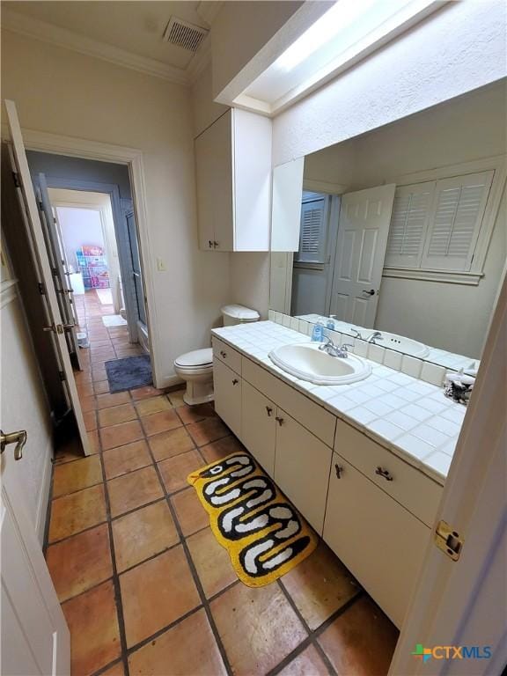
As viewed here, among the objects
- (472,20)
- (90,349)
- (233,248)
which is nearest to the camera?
(472,20)

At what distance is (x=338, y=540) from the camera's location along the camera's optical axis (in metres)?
1.17

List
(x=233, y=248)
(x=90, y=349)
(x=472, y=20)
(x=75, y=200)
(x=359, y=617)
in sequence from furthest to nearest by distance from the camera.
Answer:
(x=75, y=200) → (x=90, y=349) → (x=233, y=248) → (x=359, y=617) → (x=472, y=20)

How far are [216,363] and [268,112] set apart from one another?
175cm

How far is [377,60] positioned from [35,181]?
3.30 meters

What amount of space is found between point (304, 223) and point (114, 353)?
121 inches

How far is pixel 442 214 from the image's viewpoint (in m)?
1.16

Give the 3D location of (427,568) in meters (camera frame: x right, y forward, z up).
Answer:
(0.35, 0.55, -0.46)

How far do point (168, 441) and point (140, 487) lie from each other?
0.41m

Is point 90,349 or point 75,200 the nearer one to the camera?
point 90,349

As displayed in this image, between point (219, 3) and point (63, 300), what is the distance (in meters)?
2.88

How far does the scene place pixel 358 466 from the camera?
1021 mm

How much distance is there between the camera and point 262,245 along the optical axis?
2.10 meters

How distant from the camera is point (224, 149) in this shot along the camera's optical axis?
6.20 feet

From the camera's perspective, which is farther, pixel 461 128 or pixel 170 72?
pixel 170 72

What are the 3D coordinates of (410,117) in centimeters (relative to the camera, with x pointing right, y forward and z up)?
(68, 118, 95)

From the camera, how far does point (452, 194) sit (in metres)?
1.11

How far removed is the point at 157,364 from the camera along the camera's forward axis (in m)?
2.67

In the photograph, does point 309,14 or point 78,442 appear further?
point 78,442

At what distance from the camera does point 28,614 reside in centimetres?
69

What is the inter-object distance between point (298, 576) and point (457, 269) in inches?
59.1

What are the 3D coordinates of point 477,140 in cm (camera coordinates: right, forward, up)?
(84, 103, 74)

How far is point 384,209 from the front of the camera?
1.39 metres
